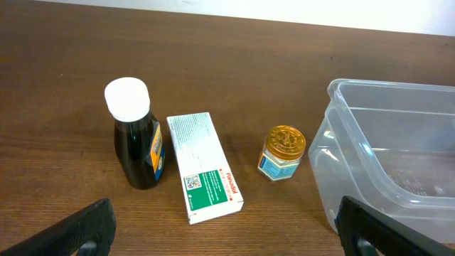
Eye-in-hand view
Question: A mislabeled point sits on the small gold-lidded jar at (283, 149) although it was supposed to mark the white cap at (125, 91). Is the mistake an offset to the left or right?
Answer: right

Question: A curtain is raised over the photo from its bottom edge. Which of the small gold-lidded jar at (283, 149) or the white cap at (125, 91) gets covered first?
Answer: the small gold-lidded jar

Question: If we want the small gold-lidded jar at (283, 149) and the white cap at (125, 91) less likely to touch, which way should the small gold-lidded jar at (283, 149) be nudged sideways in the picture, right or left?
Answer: right

